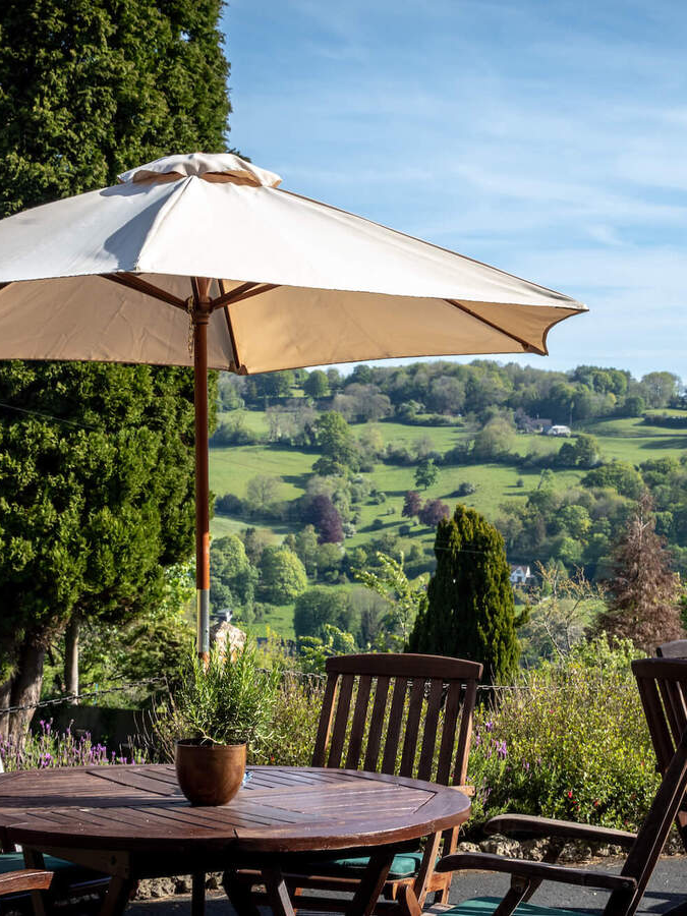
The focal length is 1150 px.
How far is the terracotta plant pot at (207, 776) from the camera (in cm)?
287.7
